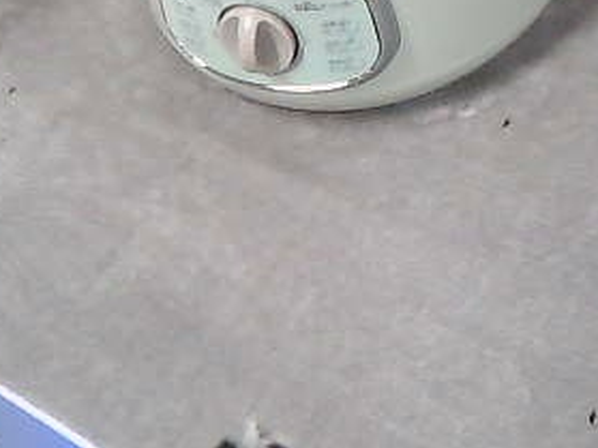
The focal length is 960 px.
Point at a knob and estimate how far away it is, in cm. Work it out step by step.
Pixel: (258, 37)
Edges: (229, 9), (288, 68)
Size in the image = sqrt((288 - 229)**2 + (68 - 9)**2) = 83 px
Actual size ~ 3.9 cm
Depth = focal length * actual size / size in the image = 960 * 3.9 / 83 = 45.1 cm
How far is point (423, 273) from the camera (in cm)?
46.8
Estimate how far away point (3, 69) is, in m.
0.60
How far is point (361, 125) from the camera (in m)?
0.52
